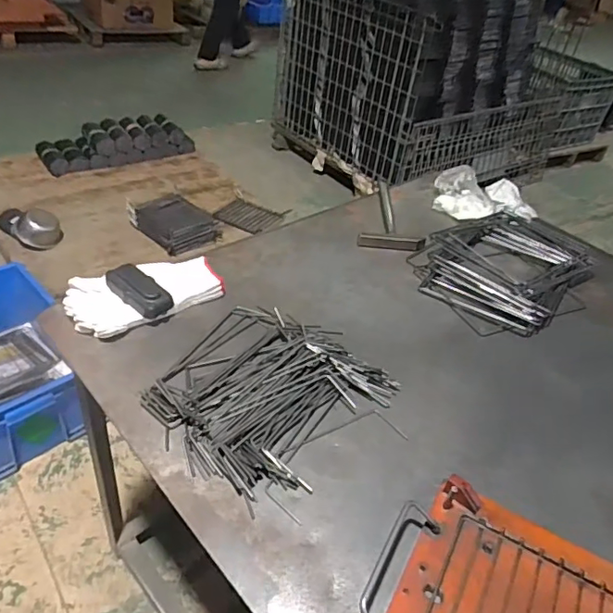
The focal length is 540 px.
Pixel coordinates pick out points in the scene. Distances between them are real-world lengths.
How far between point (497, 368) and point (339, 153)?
2029 mm

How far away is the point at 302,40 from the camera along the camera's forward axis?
8.482 feet

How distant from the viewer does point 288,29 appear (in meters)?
2.632

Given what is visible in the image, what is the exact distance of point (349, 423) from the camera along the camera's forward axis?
65.9 centimetres

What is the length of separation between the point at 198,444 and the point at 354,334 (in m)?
0.276

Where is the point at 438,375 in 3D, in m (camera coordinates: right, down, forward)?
(0.179, 0.093, 0.728)

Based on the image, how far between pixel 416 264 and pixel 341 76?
5.888 feet

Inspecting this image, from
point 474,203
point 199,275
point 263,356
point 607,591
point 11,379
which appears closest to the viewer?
point 607,591

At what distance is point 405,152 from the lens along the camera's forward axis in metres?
2.314

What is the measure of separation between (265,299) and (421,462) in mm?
353

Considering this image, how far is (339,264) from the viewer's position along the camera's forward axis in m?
0.948

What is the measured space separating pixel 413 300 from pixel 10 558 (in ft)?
3.387

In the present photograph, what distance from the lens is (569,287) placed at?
37.80 inches

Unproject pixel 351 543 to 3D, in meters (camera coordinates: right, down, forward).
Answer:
(0.046, 0.241, 0.548)

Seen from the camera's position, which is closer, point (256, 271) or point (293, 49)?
point (256, 271)

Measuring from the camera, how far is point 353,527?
0.560 m

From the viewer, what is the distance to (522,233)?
1050 mm

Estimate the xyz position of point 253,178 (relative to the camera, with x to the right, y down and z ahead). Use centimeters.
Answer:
(-25.9, -62.5, 261.9)

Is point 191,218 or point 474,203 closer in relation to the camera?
point 474,203

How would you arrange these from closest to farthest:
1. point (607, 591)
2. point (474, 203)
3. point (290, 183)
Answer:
point (607, 591)
point (474, 203)
point (290, 183)

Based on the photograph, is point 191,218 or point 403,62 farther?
point 403,62

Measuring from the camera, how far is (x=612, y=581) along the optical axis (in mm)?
526

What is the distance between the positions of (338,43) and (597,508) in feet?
7.501
